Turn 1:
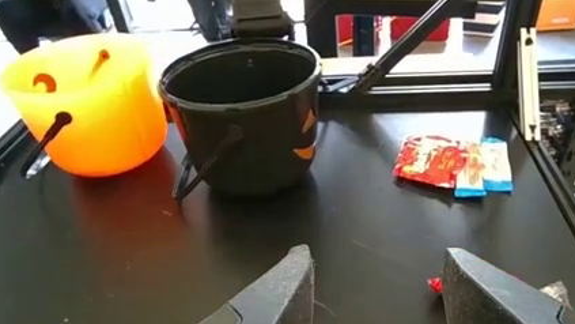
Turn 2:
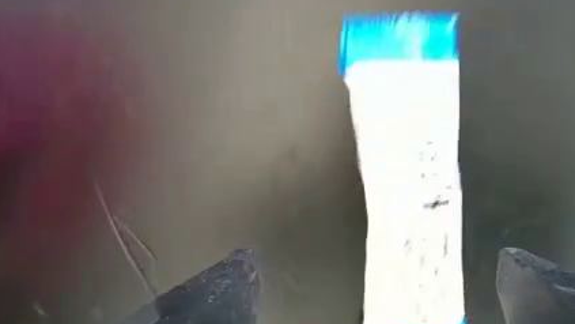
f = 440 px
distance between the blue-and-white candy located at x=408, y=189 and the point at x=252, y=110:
5.3 centimetres
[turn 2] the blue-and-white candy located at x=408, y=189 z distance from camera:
12.5 centimetres
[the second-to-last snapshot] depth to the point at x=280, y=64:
54.6 centimetres
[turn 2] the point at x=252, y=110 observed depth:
13.7 centimetres
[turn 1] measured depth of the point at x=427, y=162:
51.4 centimetres
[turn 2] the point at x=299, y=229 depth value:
13.7 centimetres
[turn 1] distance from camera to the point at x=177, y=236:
48.6 centimetres
